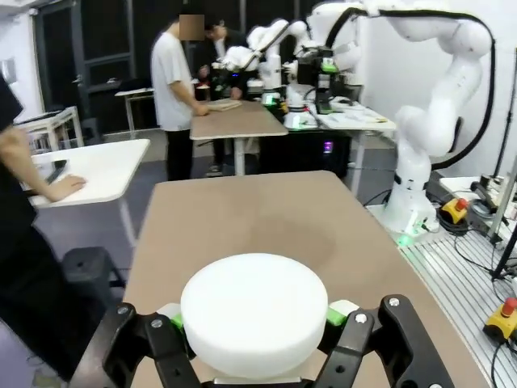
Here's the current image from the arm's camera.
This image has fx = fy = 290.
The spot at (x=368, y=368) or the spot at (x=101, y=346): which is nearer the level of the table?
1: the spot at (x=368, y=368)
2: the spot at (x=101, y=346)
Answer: 1: the spot at (x=368, y=368)
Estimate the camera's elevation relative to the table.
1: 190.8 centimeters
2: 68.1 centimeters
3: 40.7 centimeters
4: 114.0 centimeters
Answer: 3: 40.7 centimeters
